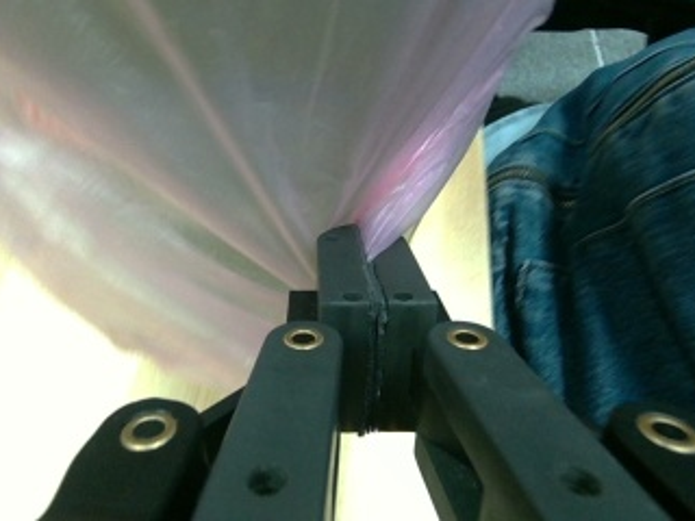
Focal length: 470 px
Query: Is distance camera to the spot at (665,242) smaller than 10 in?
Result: yes
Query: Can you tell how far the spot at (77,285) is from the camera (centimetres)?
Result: approximately 18.7 cm
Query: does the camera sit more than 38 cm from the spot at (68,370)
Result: no
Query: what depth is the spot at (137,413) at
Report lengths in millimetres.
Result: approximately 59 mm
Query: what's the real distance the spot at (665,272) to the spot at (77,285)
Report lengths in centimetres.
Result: approximately 22.8 cm
